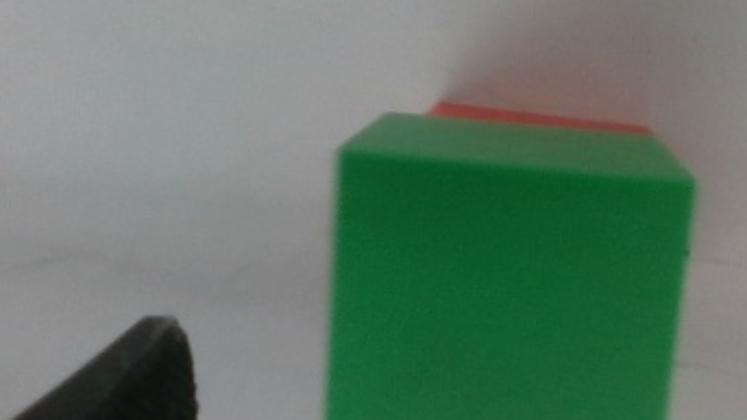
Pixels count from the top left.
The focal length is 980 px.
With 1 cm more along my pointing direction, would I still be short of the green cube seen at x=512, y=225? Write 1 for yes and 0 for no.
1

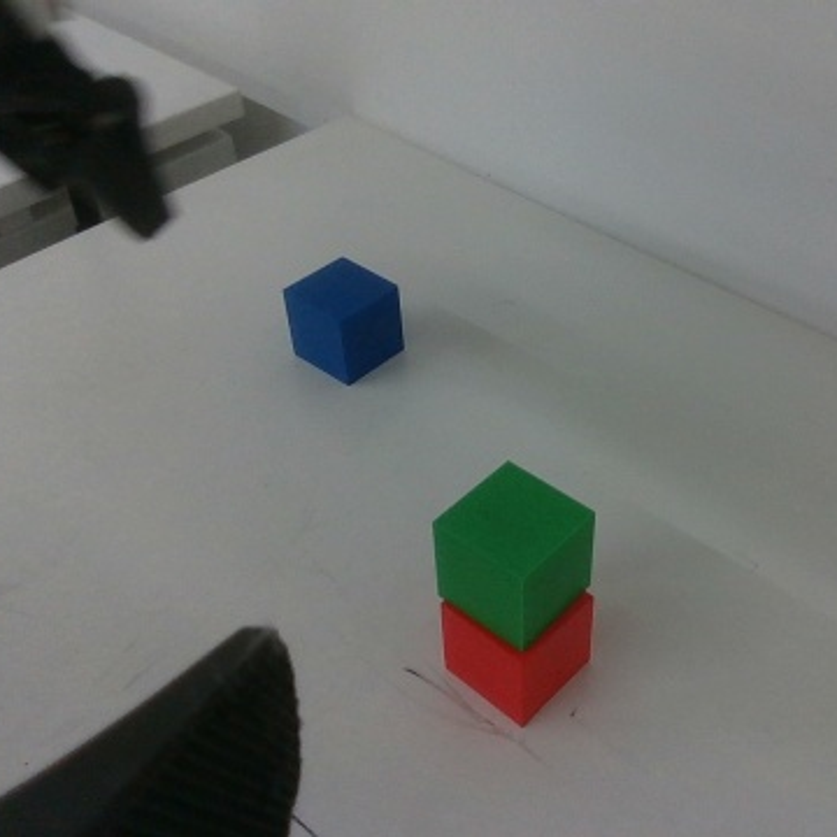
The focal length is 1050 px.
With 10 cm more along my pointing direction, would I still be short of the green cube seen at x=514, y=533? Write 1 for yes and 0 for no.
1

